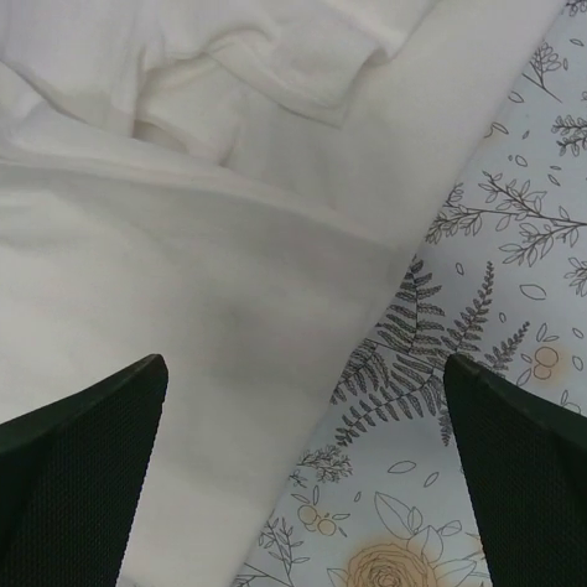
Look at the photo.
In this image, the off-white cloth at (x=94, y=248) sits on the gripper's left.
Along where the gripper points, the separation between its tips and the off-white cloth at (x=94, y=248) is eight centimetres.
